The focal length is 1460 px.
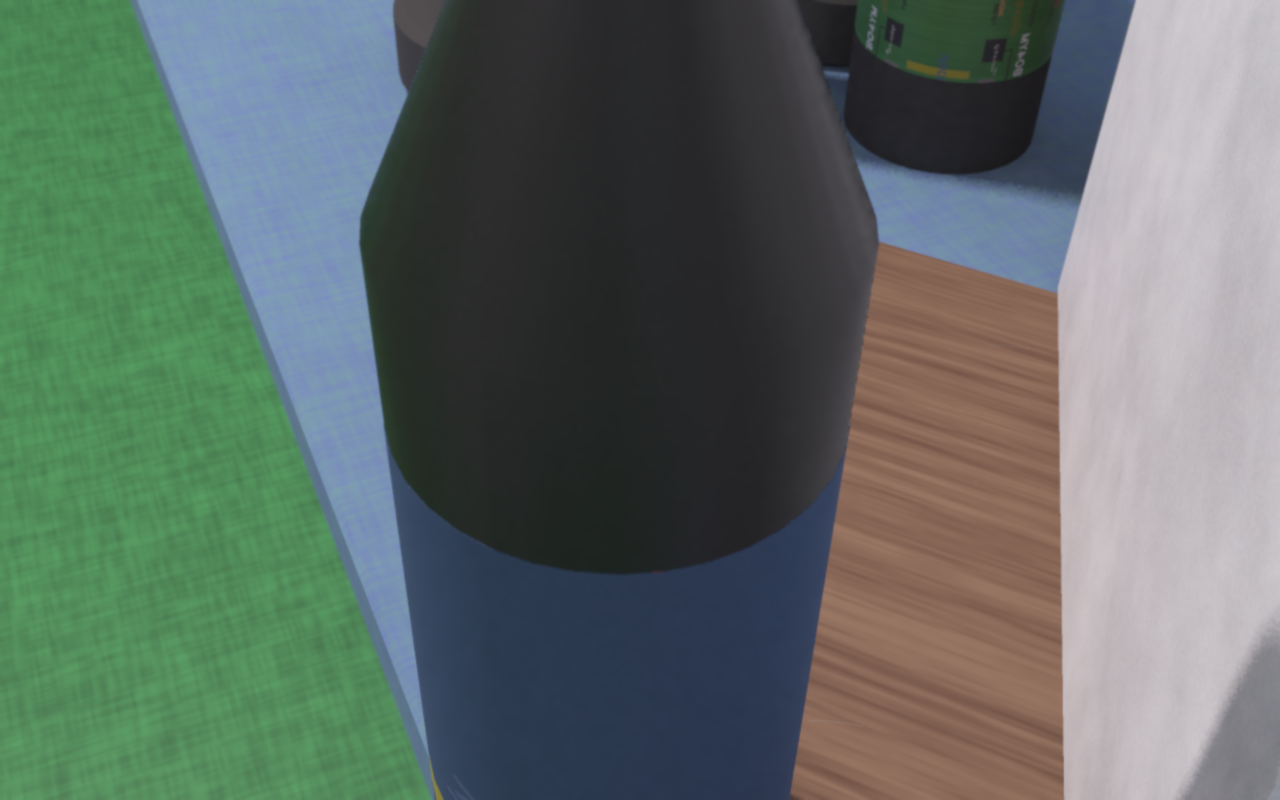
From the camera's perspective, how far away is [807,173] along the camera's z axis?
189mm

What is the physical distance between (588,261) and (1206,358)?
0.508ft

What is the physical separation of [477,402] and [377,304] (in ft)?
0.07

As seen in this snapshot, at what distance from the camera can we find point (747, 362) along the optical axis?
0.19m

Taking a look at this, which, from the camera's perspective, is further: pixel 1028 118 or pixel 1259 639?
pixel 1028 118

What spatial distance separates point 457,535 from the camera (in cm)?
21.7

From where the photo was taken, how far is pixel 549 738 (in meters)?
0.24

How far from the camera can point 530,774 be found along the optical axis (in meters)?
0.25

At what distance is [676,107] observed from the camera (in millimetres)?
176

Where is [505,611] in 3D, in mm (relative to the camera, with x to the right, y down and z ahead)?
(-21, 32, 223)

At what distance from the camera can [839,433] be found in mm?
220

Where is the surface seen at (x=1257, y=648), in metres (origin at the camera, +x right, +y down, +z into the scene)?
(0.095, 0.038, 0.224)

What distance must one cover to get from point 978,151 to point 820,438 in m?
0.37

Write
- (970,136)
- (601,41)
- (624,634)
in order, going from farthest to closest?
(970,136), (624,634), (601,41)

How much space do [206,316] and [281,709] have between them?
54.4 cm

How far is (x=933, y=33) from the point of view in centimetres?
52.3

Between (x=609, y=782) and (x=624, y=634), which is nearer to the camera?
(x=624, y=634)

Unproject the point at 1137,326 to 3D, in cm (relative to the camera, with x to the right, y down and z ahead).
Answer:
(12.2, -1.8, 35.6)

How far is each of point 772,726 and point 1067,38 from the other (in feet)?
1.54

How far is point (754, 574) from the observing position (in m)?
0.22

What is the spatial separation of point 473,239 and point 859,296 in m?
0.05

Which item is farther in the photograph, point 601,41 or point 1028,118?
point 1028,118

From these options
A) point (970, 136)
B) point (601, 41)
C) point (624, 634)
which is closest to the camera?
point (601, 41)
